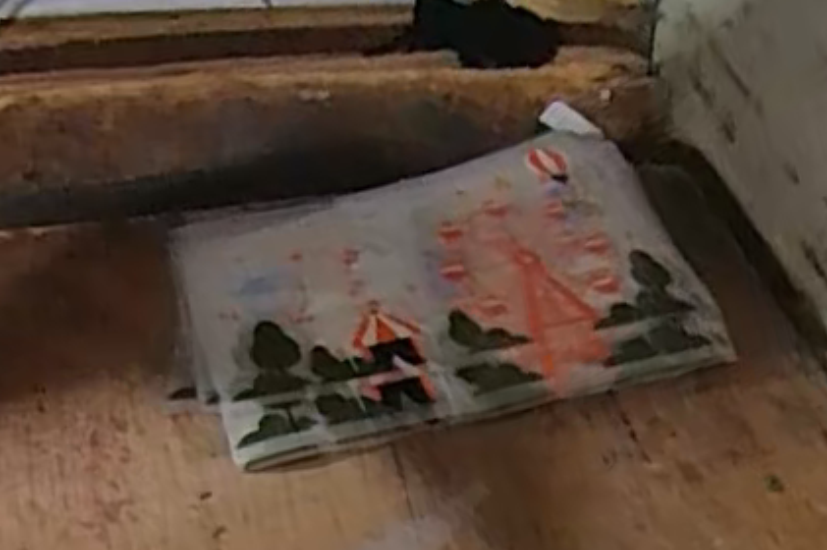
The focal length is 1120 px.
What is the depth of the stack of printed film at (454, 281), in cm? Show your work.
Opposite edges: (189, 367), (684, 256)
Physical size ~ 36.6 cm
Apparent size = sqrt((684 - 189)**2 + (367 - 256)**2) = 507 px
Distance = focal length * physical size / apparent size = 1120 * 36.6 / 507 = 80.9 cm
